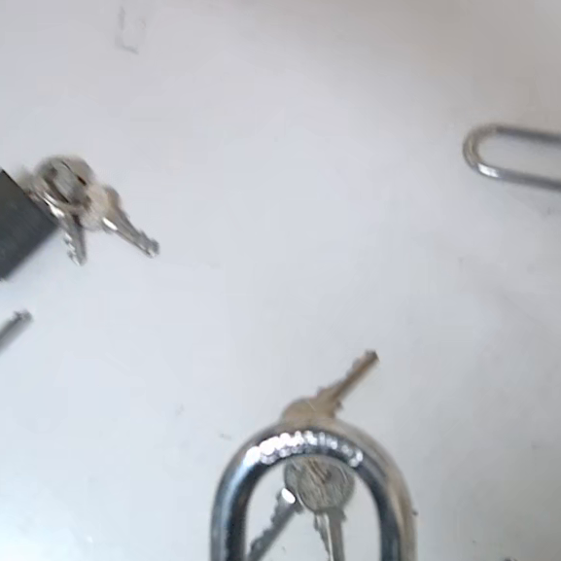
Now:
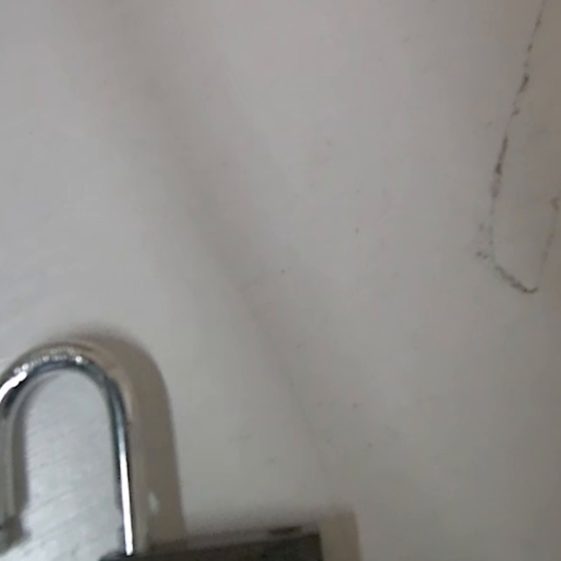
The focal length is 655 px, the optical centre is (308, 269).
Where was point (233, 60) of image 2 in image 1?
[18, 18]
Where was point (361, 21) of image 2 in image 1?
out of view
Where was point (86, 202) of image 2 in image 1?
out of view
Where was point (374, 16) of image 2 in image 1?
out of view
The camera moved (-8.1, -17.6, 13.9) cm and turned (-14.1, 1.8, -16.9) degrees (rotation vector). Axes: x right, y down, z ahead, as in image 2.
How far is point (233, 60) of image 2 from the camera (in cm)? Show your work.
Same point in image 1: (18, 18)
Lens distortion: small, but non-square pixels can throw off triangulation
Estimated depth: about 11.6 cm
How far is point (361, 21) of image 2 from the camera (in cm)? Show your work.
Same point in image 1: out of view, so can't triangulate
Estimated depth: about 11.7 cm
